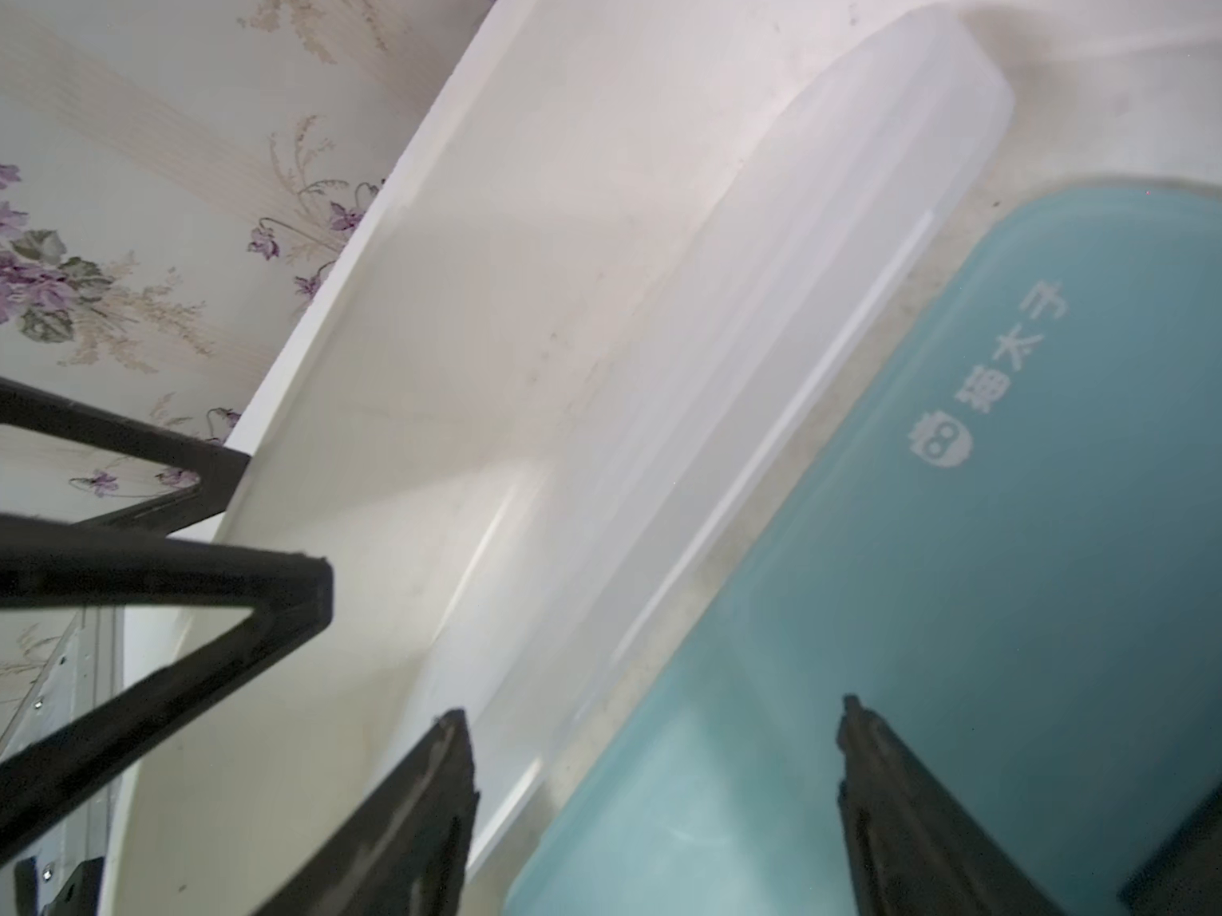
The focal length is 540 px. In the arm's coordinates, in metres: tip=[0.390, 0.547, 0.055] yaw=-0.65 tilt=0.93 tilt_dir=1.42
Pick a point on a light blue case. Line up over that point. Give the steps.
Light blue case: at (1087, 538)
Going straight down, the gripper lands at: (727, 716)
Offset right in the image ~ 0.071 m
Offset up in the image ~ 0.032 m
Image right, in the arm's axes = (cos(yaw), sin(yaw)) = (cos(-0.65), sin(-0.65)) = (0.796, -0.605)
Image up, in the arm's axes = (-sin(yaw), cos(yaw)) = (0.605, 0.796)
Move = offset right * image right + offset up * image up = 0.071 * (0.796, -0.605) + 0.032 * (0.605, 0.796) = (0.076, -0.017) m
Target = tip + move = (0.390, 0.547) + (0.076, -0.017) = (0.466, 0.530) m
Length of the move = sqrt(0.076**2 + (-0.017)**2) = 0.078 m
Lined up already (within 0.02 m)? 0.078 >= 0.02, so no
